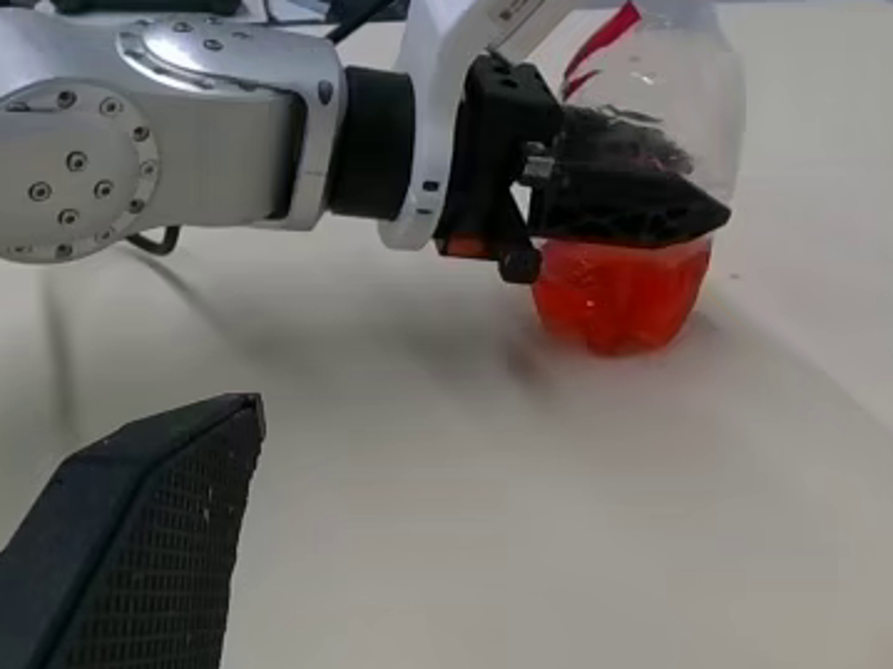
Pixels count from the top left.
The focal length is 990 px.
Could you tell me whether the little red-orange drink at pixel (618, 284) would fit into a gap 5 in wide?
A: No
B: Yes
B: Yes
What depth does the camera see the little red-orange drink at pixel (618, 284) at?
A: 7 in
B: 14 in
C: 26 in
B: 14 in
